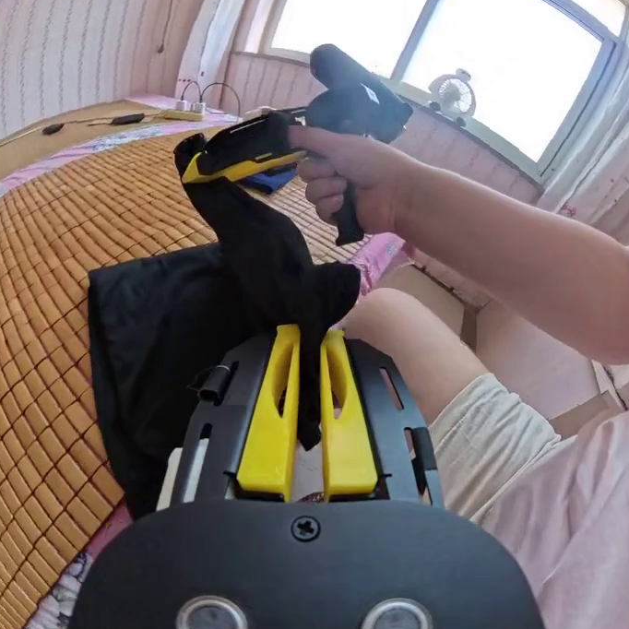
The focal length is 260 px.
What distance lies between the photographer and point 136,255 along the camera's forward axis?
0.367 m

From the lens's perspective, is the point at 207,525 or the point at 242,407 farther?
the point at 242,407

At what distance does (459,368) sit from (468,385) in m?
0.029

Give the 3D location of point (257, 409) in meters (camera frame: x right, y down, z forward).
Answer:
(-0.018, 0.030, 0.078)

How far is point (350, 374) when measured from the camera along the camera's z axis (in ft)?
0.307

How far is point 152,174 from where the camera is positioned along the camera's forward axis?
53.4cm

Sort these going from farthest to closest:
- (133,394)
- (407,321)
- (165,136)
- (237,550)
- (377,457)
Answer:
(165,136) > (407,321) > (133,394) > (377,457) > (237,550)

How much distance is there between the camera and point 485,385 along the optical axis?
241 millimetres

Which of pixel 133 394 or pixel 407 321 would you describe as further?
pixel 407 321

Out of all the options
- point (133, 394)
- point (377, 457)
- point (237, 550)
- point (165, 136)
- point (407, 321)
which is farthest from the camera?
point (165, 136)

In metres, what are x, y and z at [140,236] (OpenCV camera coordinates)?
(-0.311, -0.142, 0.392)

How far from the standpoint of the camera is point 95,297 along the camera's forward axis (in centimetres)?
27.9

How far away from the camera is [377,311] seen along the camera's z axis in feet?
1.178

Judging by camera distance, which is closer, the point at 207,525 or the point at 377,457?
the point at 207,525

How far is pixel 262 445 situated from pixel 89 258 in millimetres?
467

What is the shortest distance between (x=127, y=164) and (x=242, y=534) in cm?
84.9

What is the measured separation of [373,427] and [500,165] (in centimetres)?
164.6

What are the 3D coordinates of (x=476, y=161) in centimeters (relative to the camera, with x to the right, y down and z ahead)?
(89.0, -85.2, 112.4)

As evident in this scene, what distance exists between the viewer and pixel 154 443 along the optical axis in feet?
0.705

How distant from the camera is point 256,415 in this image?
0.250 ft

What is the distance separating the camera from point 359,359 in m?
0.100

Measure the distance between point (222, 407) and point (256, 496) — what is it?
0.099 ft

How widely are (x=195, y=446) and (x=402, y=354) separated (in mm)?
285
